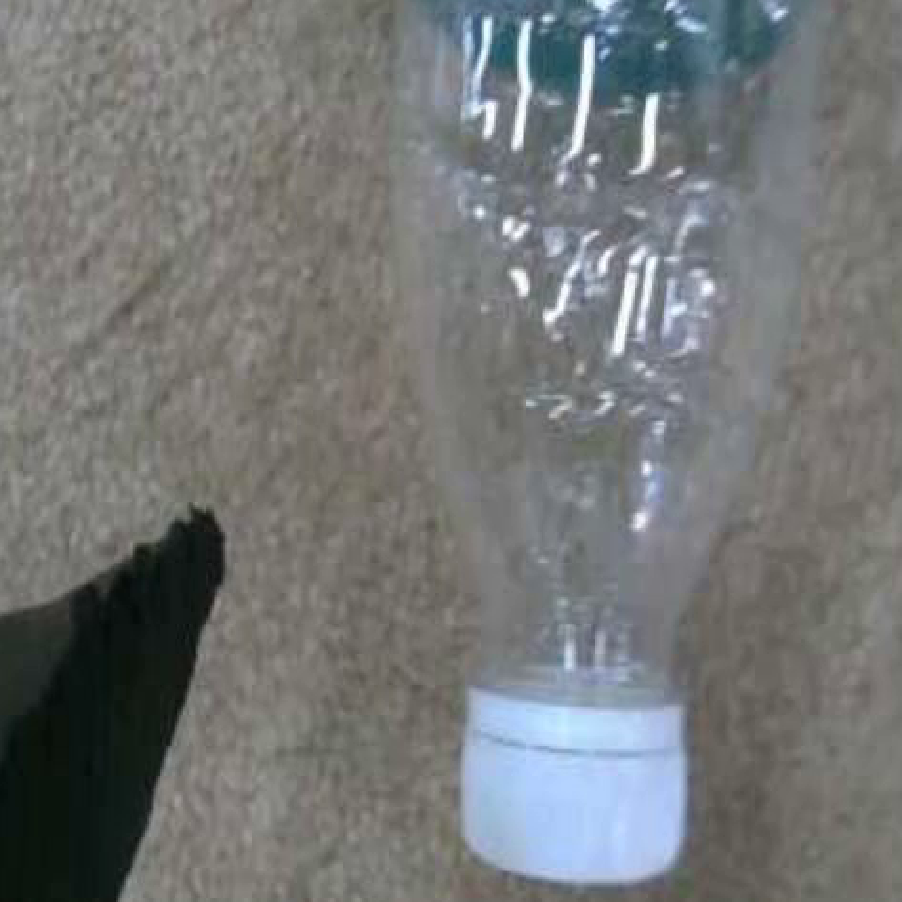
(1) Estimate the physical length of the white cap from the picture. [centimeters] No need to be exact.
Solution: I'd say 3 cm.
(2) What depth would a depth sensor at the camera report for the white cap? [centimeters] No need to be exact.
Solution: The white cap sits about 12 cm away.
